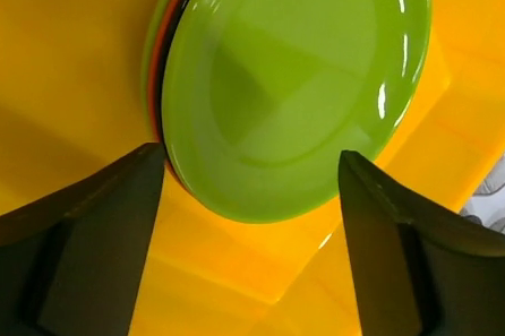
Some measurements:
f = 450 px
**Question:** Compared with the jaws, is the top green plate near (295,57) on the left or the right?
A) right
B) left
**Answer:** A)

**Question:** Along the gripper's pointing direction, would the top green plate near (295,57) lie beyond a 3 centimetres advance?
A) No
B) Yes
**Answer:** B)

